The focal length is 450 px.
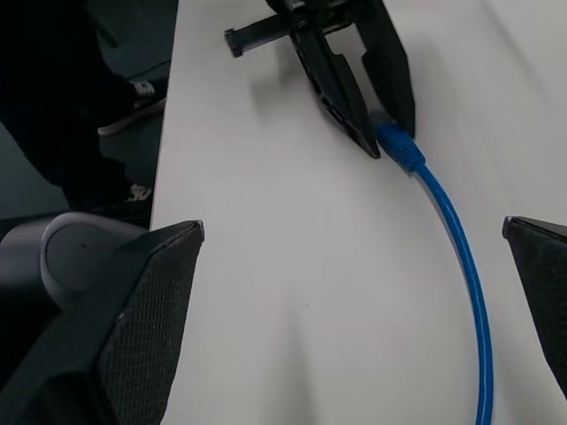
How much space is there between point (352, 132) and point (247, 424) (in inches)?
5.54

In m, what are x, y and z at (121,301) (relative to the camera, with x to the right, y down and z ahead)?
(-0.023, 0.013, 0.067)

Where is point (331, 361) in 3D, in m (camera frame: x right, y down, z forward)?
(0.019, 0.060, 0.182)

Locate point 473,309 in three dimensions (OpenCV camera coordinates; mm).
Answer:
(78, 40, 181)

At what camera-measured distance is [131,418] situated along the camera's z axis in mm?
66

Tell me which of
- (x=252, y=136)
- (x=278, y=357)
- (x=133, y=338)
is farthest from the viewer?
(x=252, y=136)

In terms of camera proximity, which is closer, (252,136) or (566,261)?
(566,261)

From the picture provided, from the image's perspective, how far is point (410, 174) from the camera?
8.54 inches

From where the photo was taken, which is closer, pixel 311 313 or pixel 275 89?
pixel 311 313

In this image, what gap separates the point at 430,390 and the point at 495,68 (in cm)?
18.2

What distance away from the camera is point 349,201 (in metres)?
0.214

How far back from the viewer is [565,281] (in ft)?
0.252

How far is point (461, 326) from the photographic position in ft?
0.588

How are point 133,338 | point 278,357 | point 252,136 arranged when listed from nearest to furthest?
point 133,338 < point 278,357 < point 252,136

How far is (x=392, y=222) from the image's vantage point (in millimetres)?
206

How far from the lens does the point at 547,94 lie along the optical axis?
9.28 inches

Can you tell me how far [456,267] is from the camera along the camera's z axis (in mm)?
191

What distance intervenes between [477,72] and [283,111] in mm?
114

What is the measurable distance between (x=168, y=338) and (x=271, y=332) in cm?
11.5

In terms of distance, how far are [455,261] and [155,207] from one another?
147 mm

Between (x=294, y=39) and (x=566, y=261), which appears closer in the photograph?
(x=566, y=261)

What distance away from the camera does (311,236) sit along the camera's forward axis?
0.684 feet

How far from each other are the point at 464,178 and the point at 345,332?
9.3 centimetres
